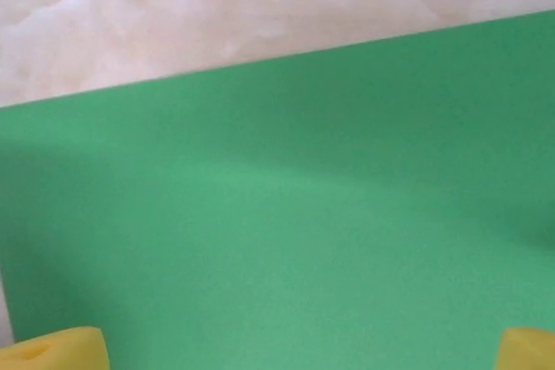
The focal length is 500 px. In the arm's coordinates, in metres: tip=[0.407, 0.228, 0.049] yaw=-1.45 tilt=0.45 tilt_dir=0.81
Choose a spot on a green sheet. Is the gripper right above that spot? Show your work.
Green sheet: pixel (303, 241)
Spot straight below the gripper: (344, 283)
Offset right in the picture ≈ -0.011 m
Offset up in the picture ≈ 0.010 m
Picture right, in the arm's axes = (cos(yaw), sin(yaw)) = (cos(-1.45), sin(-1.45)) = (0.121, -0.993)
Picture up, in the arm's axes = (-sin(yaw), cos(yaw)) = (0.993, 0.121)
Move = offset right × picture right + offset up × picture up = -0.011 × (0.121, -0.993) + 0.010 × (0.993, 0.121) = (0.009, 0.012) m
Goal = tip + move = (0.407, 0.228) + (0.009, 0.012) = (0.416, 0.240) m
Distance to move = √(0.009² + 0.012²) = 0.015 m
Lined up (within 0.02 m)? 0.015 < 0.02, so yes
